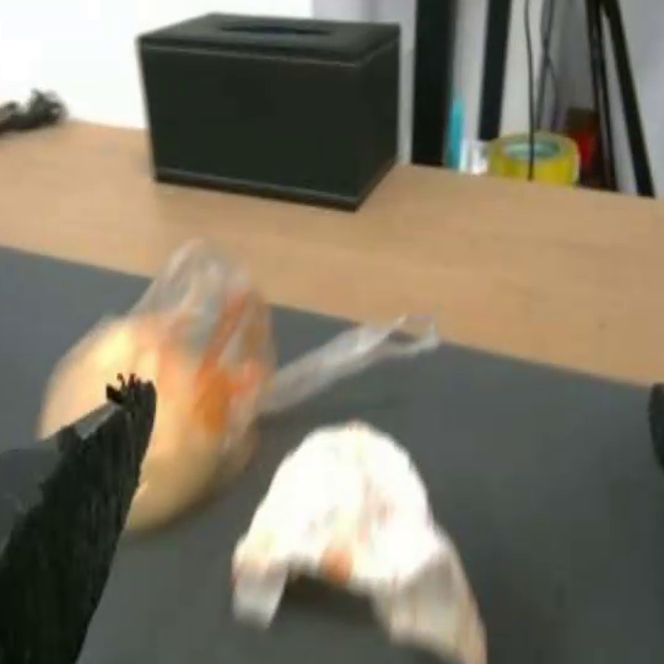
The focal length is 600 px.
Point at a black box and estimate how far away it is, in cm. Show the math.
Location: (273, 109)
Edge pixels: (145, 104), (398, 118)
Apparent span = sqrt((398 - 145)^2 + (118 - 104)^2) = 253 px
Actual span ≈ 22.1 cm
Distance from the camera = focal length * actual span / apparent span = 600 * 22.1 / 253 = 52.4 cm
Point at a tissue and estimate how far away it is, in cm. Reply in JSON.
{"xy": [355, 539], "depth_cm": 19.8}
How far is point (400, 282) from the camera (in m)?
0.39
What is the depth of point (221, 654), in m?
0.20
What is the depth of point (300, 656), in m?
0.20
